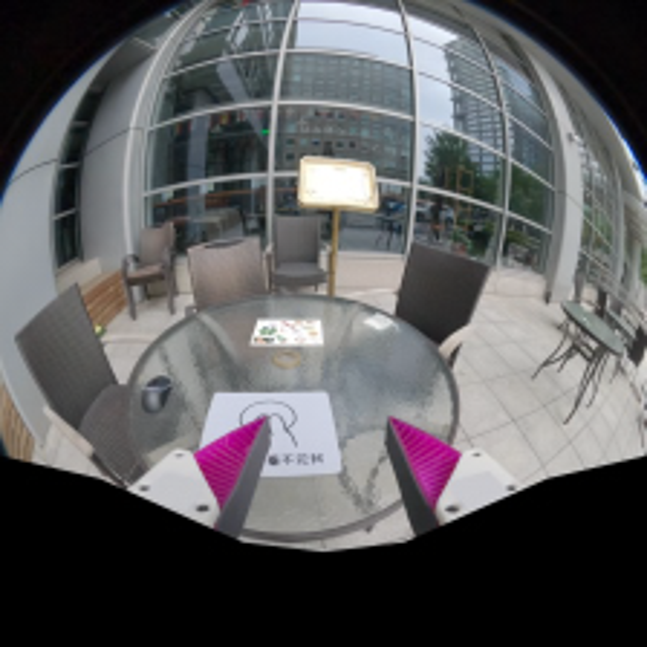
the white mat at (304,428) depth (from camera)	0.47 metres
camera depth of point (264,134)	2.30 metres
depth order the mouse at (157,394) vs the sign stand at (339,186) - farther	the sign stand
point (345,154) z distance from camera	2.51 metres
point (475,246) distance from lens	3.21 metres
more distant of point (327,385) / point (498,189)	point (498,189)
